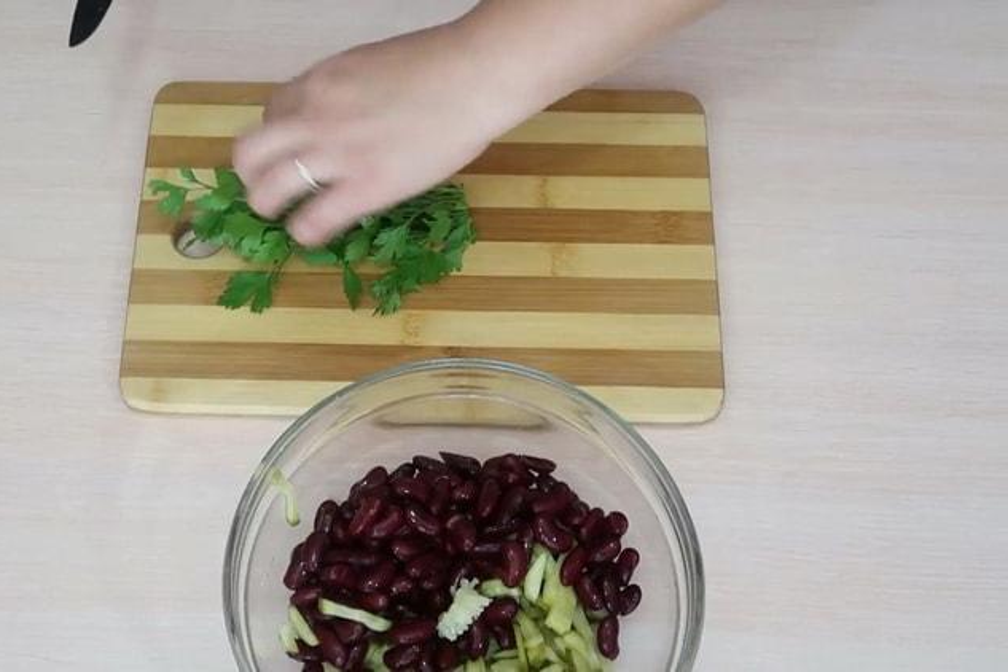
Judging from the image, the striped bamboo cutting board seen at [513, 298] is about 0.299 m long.
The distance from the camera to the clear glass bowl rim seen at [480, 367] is 0.948 m.
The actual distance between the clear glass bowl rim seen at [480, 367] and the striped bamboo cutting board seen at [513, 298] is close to 0.078 m.
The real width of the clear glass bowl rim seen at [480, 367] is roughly 0.204 m.
